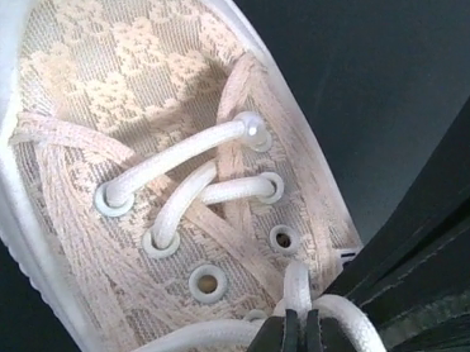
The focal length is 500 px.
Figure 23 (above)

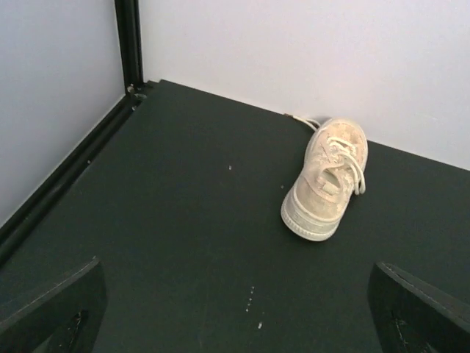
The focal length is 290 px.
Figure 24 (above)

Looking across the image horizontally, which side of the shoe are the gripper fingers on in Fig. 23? Right.
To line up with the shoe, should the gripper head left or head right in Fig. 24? Right.
